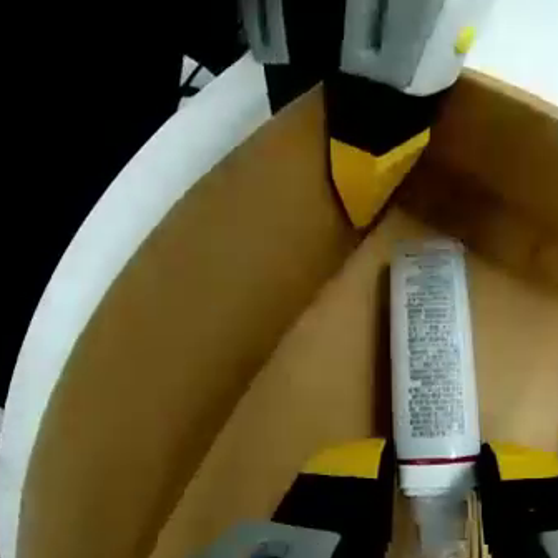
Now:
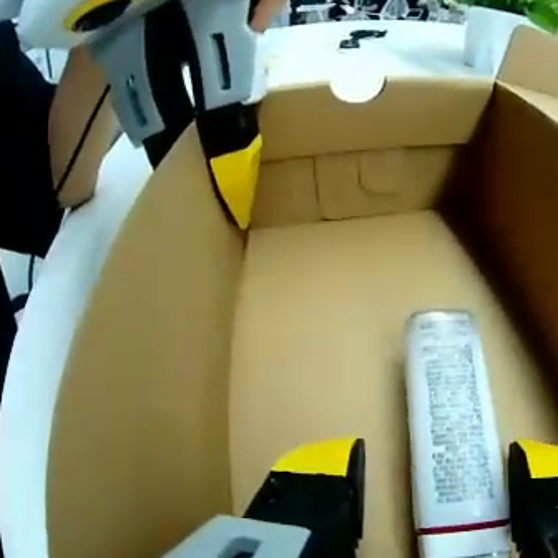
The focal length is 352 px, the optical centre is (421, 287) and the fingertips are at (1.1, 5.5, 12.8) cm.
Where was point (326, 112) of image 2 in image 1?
[537, 151]
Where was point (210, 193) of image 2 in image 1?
[320, 178]
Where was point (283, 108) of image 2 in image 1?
[477, 111]
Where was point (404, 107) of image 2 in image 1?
out of view
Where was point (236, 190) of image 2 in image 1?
[358, 192]
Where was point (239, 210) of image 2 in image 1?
[358, 211]
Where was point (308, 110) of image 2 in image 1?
[511, 134]
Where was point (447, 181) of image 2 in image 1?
out of view
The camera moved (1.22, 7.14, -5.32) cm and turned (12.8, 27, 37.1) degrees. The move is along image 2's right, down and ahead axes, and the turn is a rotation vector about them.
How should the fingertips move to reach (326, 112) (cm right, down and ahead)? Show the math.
Match in image 1: (537, 151)
Lens distortion: too large to triangulate
Depth ≈ 15.6 cm
Right of the camera ≈ -4.8 cm
Down from the camera ≈ -8.8 cm
Offset = (right, down, depth) - fingertips = (-4.8, -8.8, 15.6) - (1.1, 5.5, 12.8) = (-5.9, -14.3, 2.8) cm
Between the fingers? no
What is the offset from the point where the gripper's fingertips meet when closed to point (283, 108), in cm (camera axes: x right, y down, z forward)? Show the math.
Match in image 1: (477, 111)
Lens distortion: too large to triangulate
Depth ≈ 14.8 cm
Right of the camera ≈ -6.8 cm
Down from the camera ≈ -8.8 cm
Offset = (right, down, depth) - fingertips = (-6.8, -8.8, 14.8) - (1.1, 5.5, 12.8) = (-7.9, -14.3, 2.0) cm
Between the fingers? no
